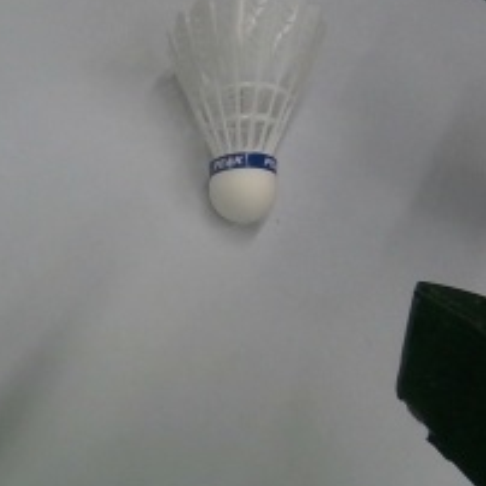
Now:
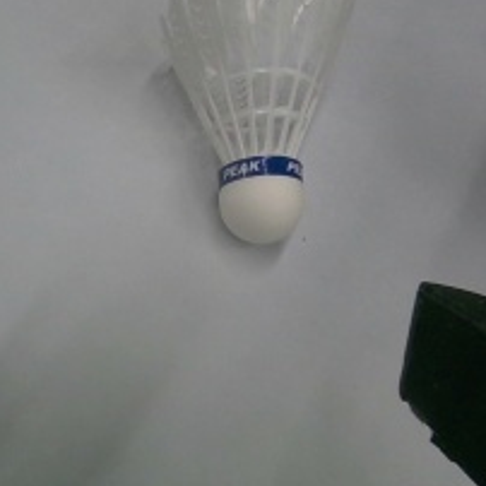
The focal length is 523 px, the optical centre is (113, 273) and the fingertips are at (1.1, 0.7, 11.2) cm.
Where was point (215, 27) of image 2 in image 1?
[212, 47]
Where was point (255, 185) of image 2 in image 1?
[238, 175]
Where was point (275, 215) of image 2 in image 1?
[254, 200]
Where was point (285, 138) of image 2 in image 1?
[264, 138]
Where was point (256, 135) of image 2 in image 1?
[240, 135]
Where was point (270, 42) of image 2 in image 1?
[255, 61]
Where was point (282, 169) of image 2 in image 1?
[260, 163]
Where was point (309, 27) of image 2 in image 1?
[286, 51]
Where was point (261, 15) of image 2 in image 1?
[248, 40]
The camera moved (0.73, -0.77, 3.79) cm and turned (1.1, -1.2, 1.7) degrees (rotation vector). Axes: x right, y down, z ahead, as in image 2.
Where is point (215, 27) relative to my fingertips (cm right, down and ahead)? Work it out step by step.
Match in image 1: (212, 47)
Lens distortion: small
With the camera's turn undone = (212, 47) rotated by (-1.1, 1.2, -1.7) degrees = (216, 55)
Parallax in y = 55 − 27 = 28 px
Pixels from centre = 55 − 273 = -218 px
Depth = (focal length × move down − pixels from centre × move ahead) ÷ parallax = (523 × (-0.77) − (-218) × 3.79) ÷ 28 = (-402.71 − (-826.22)) ÷ 28 = 423.51 ÷ 28 = 15.1 cm
Right of the camera = (x − centre x) × depth ÷ focal length = (215 − 113) × 15.1 ÷ 523 = 2.9 cm
Down from the camera = (y − centre y) × depth ÷ focal length = (27 − 273) × 15.1 ÷ 523 = -7.1 cm
From the fingertips = (right, down, depth) − fingertips = (2.9, -7.1, 15.1) − (1.1, 0.7, 11.2) = (1.8, -7.8, 3.9) cm
Between the fingers? no
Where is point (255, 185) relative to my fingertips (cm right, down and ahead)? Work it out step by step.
Match in image 1: (238, 175)
Lens distortion: small
With the camera's turn undone = (238, 175) rotated by (-1.1, 1.2, -1.7) degrees = (246, 181)
Parallax in x = 246 − 255 = -9 px, too small to triangulate
Estimated depth ≈ 15.1 cm
Right of the camera = (x − centre x) × depth ÷ focal length = (255 − 113) × 15.1 ÷ 523 = 4.1 cm
Down from the camera = (y − centre y) × depth ÷ focal length = (185 − 273) × 15.1 ÷ 523 = -2.5 cm
From the fingertips = (right, down, depth) − fingertips = (4.1, -2.5, 15.1) − (1.1, 0.7, 11.2) = (3.0, -3.2, 3.9) cm
Between the fingers? no
